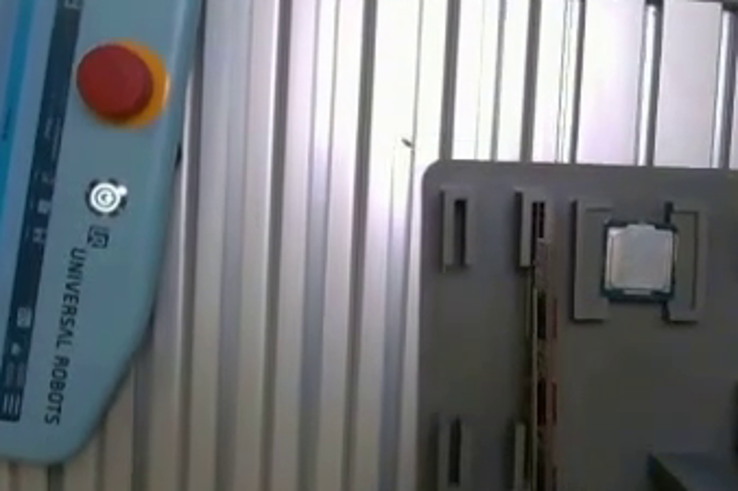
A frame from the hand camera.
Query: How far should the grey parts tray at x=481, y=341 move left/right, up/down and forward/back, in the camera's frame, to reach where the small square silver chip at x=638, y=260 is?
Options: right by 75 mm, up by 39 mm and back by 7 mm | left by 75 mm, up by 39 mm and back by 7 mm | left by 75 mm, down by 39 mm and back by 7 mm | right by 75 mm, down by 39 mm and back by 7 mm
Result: right by 75 mm, up by 39 mm and back by 7 mm
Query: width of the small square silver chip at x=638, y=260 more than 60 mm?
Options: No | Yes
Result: No
